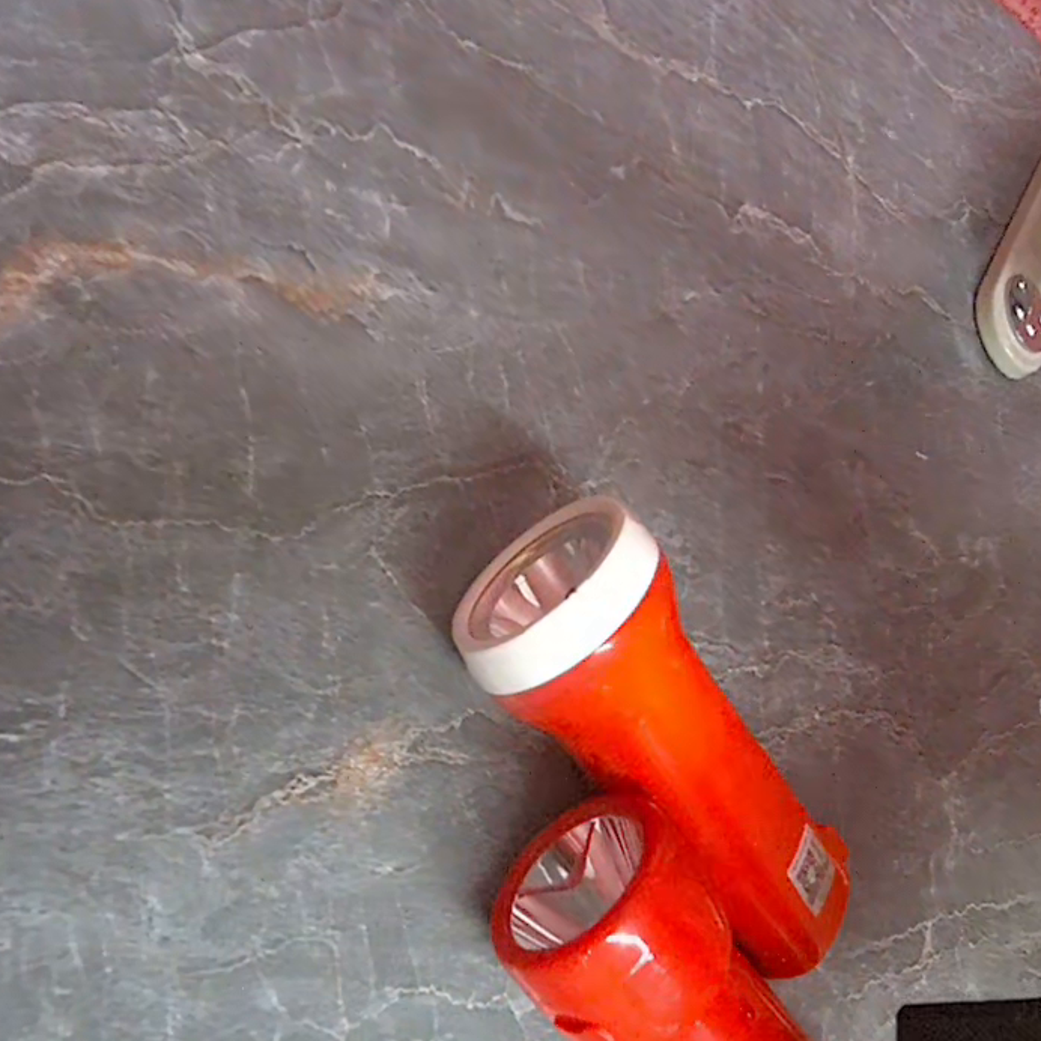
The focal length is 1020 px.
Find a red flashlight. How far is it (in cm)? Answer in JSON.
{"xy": [570, 637], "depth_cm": 19.9}
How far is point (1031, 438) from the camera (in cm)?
39.0
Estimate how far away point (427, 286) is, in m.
0.248
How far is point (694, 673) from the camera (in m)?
0.226
